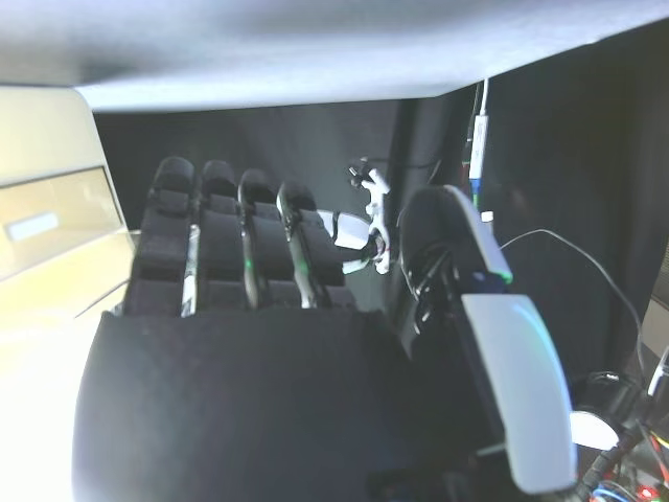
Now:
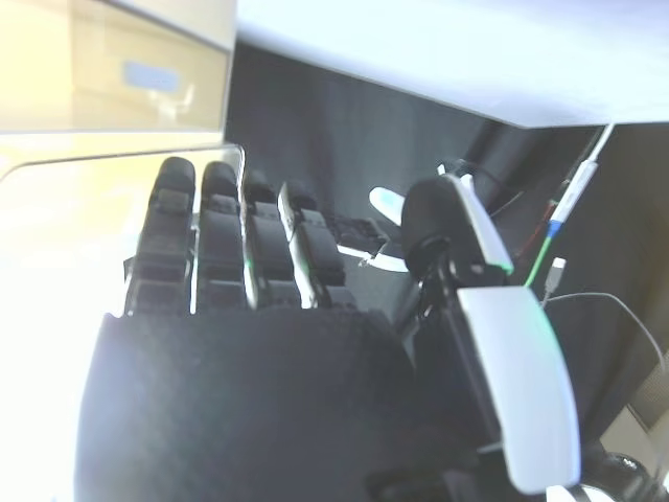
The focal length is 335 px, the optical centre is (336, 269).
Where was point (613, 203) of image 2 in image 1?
[552, 131]
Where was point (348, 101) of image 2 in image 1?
[270, 130]
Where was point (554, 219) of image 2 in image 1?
[472, 177]
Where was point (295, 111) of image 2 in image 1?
[227, 155]
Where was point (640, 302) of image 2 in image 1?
[617, 213]
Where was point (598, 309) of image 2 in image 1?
[578, 233]
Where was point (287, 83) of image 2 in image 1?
[212, 133]
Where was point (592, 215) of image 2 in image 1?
[536, 150]
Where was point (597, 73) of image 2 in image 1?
[409, 62]
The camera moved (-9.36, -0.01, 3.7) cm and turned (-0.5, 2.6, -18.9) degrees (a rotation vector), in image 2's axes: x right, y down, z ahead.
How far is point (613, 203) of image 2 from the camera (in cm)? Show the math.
Same point in image 1: (552, 131)
Lens distortion: too large to triangulate
Depth by eye ≈ 75.9 cm
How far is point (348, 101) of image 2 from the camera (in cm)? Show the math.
Same point in image 1: (270, 130)
Lens distortion: small
Without the rotation = (270, 130) rotated by (0.5, -2.6, 18.9) degrees = (304, 109)
Shift in x = 304 - 348 = -44 px
Pixels from centre = 304 - 336 = -32 px
Depth = (focal length · move right - pixels from centre · move ahead) / shift = (335 · (-9.36) - (-32) · 3.7) / (-44) = (-3135.6 - (-118.4)) / (-44) = -3017.2 / (-44) = 68.6 cm
